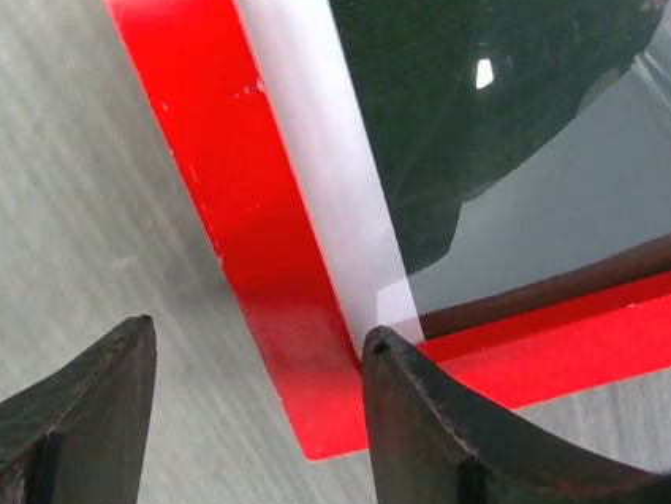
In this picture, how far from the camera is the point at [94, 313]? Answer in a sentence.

From the lens, the point at [94, 313] is about 15.9 centimetres away.

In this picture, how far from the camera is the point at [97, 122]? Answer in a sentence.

From the lens, the point at [97, 122] is about 13.7 centimetres away.

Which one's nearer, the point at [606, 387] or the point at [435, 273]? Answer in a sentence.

From the camera's viewpoint, the closer of the point at [606, 387] and the point at [435, 273] is the point at [435, 273].

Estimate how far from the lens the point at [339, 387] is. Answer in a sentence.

The point at [339, 387] sits 15.4 centimetres from the camera.

